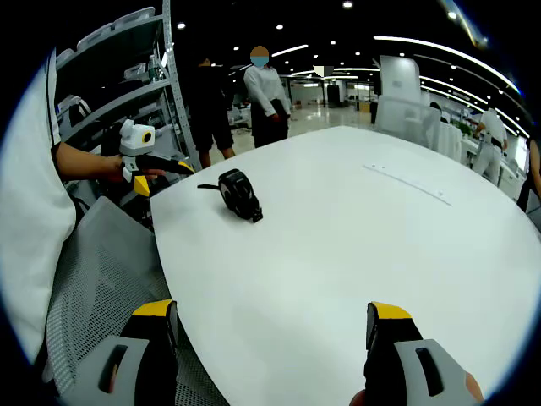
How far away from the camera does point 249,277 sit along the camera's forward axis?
0.790 ft

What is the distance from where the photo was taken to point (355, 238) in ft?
0.874

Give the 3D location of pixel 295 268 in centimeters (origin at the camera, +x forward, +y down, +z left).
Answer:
(24.3, 7.6, -3.2)

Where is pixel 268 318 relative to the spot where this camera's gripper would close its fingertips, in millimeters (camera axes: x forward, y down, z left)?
(64, 63, 9)

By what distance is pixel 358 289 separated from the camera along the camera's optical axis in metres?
0.197

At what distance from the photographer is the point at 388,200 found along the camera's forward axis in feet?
1.069

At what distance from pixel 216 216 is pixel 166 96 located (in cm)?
141.7

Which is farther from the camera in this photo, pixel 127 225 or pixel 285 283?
pixel 127 225

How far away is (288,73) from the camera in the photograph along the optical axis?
468.5cm

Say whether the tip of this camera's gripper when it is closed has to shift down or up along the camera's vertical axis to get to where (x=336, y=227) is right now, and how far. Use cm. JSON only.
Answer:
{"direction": "up", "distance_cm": 4.0}

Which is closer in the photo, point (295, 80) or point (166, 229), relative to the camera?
point (166, 229)

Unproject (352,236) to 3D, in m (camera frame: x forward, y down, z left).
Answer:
(0.270, 0.036, -0.129)

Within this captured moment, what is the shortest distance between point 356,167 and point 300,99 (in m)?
6.057

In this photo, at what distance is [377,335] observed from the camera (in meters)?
0.064

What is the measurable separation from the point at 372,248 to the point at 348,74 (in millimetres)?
6494

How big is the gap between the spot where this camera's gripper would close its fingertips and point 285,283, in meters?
0.105

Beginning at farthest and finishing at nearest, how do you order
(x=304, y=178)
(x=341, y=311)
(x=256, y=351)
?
(x=304, y=178)
(x=341, y=311)
(x=256, y=351)

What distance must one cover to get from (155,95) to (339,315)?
5.138ft

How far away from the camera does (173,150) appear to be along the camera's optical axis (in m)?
1.142

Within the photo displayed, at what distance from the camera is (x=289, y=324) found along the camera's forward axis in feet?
0.588

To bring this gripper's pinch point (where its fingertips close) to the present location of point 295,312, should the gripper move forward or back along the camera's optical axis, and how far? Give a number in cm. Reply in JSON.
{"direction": "forward", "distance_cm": 6.5}

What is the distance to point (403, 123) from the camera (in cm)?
78.4

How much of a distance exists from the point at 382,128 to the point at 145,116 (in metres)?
2.538

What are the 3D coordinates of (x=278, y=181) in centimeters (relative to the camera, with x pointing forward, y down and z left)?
(45.0, -8.3, -1.5)

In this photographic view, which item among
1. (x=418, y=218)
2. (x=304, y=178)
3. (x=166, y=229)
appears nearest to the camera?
(x=418, y=218)

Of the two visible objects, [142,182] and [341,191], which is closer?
[142,182]

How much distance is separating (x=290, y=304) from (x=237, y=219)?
0.668ft
